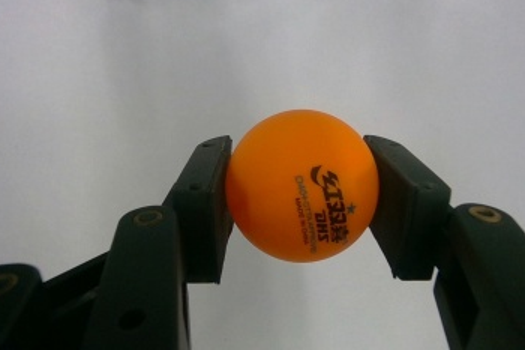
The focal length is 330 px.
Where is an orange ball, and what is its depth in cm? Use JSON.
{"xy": [302, 176], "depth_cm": 8.0}
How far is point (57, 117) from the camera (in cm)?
23.2
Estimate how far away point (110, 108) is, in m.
0.230
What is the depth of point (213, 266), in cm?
8.0
